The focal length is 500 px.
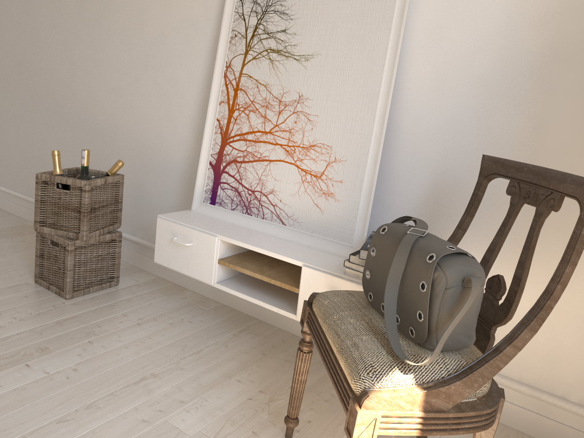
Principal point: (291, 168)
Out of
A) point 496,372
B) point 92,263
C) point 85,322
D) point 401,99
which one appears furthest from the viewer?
point 92,263

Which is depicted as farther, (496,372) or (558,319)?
(558,319)

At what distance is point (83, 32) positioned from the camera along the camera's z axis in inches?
114

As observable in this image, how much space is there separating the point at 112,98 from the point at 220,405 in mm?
1810

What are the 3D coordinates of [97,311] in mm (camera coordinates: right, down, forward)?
(-835, 614, 2163)

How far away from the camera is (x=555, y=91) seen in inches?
60.7

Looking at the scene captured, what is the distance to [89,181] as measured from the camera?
221 centimetres

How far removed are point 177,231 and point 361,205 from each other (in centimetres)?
77

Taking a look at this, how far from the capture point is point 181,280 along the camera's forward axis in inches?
99.4

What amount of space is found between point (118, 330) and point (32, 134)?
1831 millimetres

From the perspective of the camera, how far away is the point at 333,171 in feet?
6.12

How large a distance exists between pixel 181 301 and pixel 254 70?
1120 millimetres

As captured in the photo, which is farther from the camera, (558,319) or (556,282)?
(558,319)

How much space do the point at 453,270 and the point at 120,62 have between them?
2244 millimetres

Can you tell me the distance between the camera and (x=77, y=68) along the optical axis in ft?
9.69

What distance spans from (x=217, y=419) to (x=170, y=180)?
51.0 inches

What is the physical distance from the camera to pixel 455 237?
1.44 m

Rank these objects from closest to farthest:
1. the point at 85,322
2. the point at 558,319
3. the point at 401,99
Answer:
the point at 558,319 → the point at 401,99 → the point at 85,322

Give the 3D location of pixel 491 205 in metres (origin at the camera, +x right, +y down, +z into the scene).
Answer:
(0.66, 0.12, 1.67)

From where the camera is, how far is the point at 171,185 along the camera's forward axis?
8.35 ft

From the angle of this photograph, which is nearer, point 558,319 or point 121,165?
point 558,319

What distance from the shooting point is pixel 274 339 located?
2.09 m

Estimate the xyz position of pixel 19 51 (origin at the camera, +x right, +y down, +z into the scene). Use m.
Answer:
(-1.79, -0.77, 3.31)
